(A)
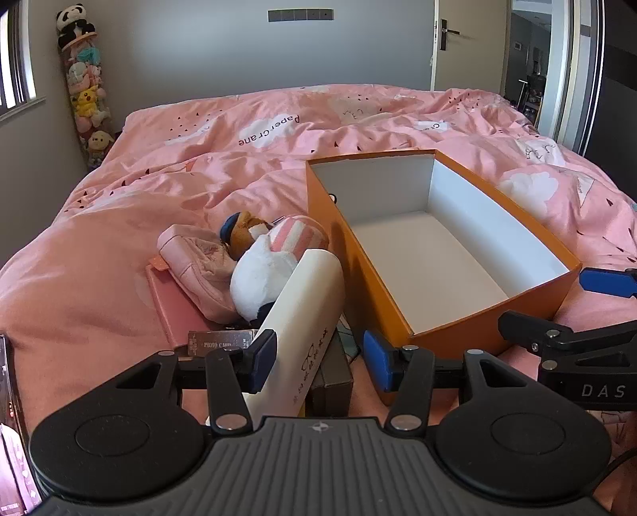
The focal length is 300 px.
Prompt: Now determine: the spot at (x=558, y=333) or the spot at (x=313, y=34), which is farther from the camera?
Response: the spot at (x=313, y=34)

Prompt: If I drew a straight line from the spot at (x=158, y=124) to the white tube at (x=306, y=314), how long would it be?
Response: 101.2 centimeters

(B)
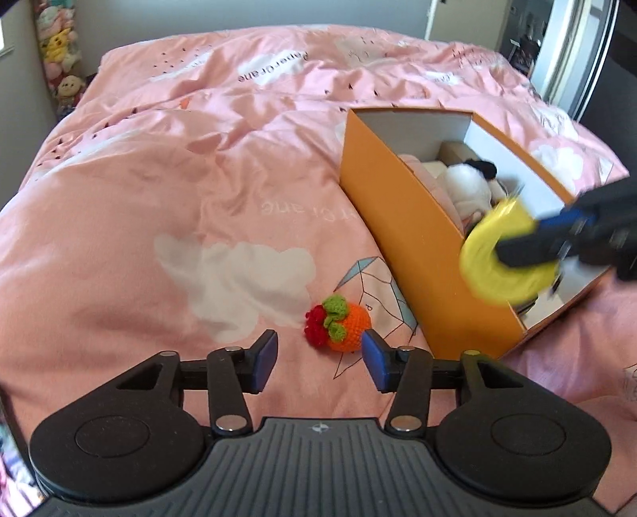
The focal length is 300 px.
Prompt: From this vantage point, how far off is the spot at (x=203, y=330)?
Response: 20.9 centimeters

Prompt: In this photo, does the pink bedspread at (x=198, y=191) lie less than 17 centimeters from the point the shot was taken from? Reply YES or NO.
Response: NO

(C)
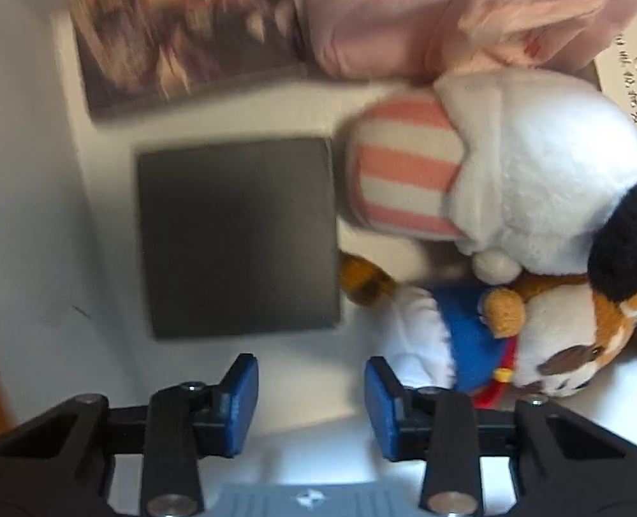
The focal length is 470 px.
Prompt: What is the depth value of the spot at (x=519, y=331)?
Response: 16.3 centimeters

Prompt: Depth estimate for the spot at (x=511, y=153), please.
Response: 13.4 centimeters

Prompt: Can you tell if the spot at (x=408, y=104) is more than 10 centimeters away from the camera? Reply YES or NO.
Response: YES

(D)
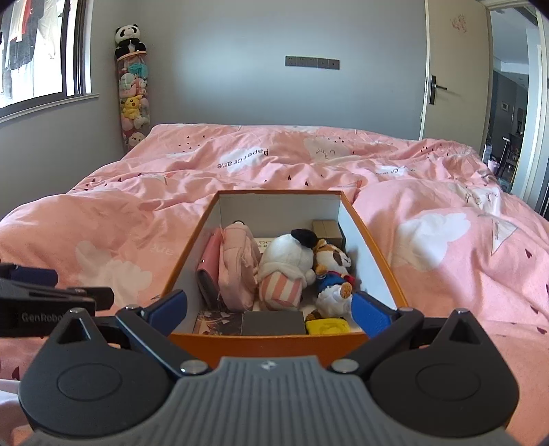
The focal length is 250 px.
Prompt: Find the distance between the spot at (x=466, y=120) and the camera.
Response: 167.2 centimeters

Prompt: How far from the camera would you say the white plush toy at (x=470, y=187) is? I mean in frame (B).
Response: 29.2 centimeters

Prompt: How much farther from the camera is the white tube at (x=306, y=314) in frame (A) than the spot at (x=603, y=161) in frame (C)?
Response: 7.5 centimeters

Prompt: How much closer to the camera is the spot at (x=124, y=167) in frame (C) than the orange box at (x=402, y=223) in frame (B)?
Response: 8.1 centimeters

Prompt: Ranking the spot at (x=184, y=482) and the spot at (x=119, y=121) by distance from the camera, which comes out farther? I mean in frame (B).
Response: the spot at (x=119, y=121)

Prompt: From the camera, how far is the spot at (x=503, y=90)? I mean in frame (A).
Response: 187.3 centimeters

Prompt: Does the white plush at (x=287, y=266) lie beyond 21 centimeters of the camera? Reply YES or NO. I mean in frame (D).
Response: YES

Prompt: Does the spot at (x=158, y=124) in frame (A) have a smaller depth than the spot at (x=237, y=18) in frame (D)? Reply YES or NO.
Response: YES

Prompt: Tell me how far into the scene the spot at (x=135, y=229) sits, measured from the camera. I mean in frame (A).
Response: 31.4 centimeters

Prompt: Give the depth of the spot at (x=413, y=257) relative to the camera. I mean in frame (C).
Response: 19.5 centimeters

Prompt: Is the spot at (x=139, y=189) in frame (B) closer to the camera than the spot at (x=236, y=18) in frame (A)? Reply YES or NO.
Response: YES

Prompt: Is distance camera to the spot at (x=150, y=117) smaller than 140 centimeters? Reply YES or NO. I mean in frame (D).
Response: NO

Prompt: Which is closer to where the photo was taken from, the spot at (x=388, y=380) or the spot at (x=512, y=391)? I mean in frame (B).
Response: the spot at (x=512, y=391)

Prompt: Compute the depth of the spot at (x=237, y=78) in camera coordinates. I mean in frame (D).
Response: 185.2 centimeters

